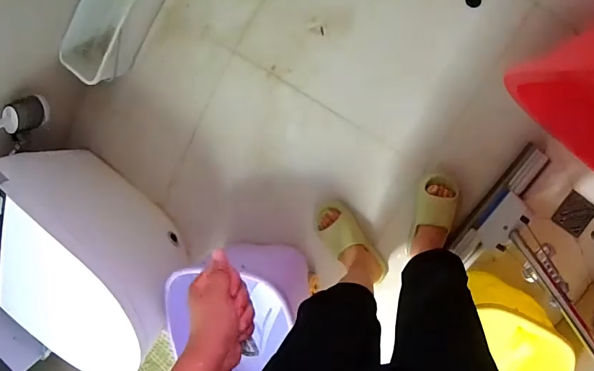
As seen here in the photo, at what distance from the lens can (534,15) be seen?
0.93 metres

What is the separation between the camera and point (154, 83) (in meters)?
1.21

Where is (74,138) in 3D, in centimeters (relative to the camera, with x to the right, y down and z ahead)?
(-73.6, -15.7, 132.3)

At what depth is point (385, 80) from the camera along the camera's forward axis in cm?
105.4

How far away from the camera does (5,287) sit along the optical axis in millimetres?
1009

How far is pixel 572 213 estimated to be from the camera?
99.4 cm

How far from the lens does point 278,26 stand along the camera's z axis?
109.2 centimetres

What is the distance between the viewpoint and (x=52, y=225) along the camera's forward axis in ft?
3.12

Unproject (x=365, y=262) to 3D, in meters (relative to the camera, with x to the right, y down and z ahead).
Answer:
(0.167, 0.188, 1.072)

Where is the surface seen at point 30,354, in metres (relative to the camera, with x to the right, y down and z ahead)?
(-0.854, 0.488, 1.124)

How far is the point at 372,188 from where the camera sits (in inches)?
43.90

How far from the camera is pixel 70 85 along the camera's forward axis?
1248 millimetres
